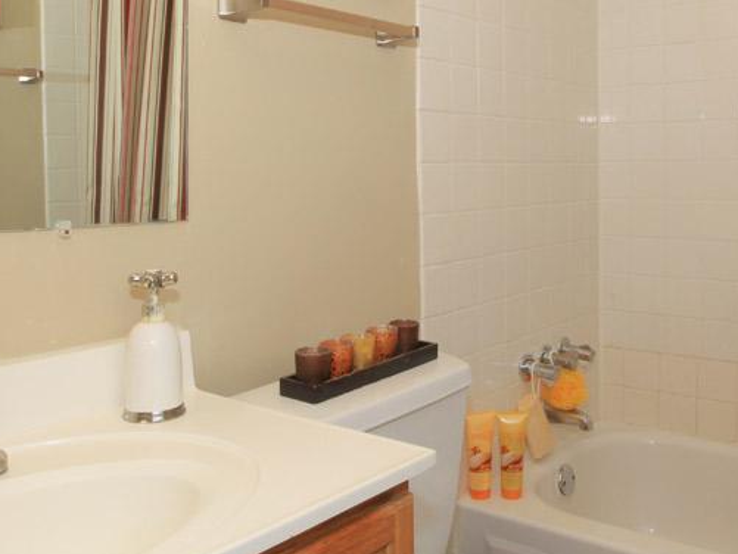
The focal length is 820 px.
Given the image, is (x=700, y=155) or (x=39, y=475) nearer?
(x=39, y=475)

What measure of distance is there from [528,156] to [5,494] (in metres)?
1.48

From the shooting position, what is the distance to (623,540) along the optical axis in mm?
1690

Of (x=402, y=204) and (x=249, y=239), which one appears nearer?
(x=249, y=239)

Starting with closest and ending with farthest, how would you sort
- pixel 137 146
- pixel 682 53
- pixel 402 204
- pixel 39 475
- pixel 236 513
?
1. pixel 236 513
2. pixel 39 475
3. pixel 137 146
4. pixel 402 204
5. pixel 682 53

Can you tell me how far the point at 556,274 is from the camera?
2253mm

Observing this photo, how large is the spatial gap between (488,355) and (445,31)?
79 centimetres

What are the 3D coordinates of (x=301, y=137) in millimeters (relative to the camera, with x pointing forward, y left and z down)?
(1512, 117, -260)

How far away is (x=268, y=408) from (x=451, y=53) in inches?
37.7

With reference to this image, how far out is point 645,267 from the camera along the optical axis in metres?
2.37

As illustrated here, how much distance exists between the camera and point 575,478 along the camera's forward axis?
2.17m

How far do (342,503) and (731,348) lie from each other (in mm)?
1692

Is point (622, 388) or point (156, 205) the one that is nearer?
point (156, 205)

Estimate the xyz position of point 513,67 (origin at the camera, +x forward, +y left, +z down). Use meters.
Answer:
(2.02, -0.37, -0.54)

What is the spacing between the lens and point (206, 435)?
1098 millimetres

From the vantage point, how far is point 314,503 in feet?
2.87

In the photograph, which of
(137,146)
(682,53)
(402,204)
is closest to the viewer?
(137,146)

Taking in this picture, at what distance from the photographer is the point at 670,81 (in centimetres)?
225

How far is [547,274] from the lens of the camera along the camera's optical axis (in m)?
2.21

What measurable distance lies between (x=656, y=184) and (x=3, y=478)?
1.87 metres

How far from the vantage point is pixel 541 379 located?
2165 mm

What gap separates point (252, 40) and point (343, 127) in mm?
262

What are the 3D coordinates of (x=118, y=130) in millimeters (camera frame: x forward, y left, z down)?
(1241, 358, -220)
